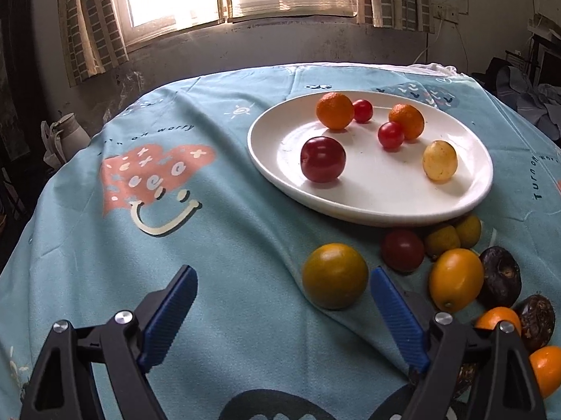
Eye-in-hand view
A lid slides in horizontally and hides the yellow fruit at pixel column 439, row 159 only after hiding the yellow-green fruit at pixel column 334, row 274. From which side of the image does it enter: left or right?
left
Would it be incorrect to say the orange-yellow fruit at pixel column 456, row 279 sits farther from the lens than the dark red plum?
yes
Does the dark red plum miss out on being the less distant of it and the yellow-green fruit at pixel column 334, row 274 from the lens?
yes
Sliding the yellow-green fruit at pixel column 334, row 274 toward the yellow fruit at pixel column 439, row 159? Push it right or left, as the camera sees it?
right
